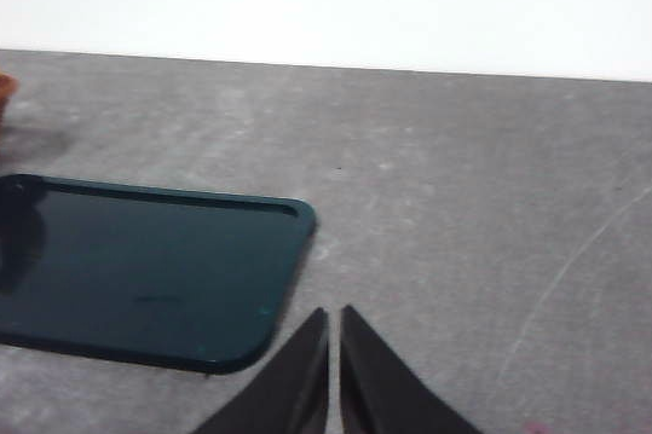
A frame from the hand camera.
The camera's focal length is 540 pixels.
Input: Looking down the gripper's axis, how far ahead of the tips is the dark tray located at (123,273)?
1. 37.1 cm 2. 19.8 cm 3. 10.5 cm
Output: 2
Input: left or right for the dark tray located at (123,273)
1. right 2. left
Output: 2
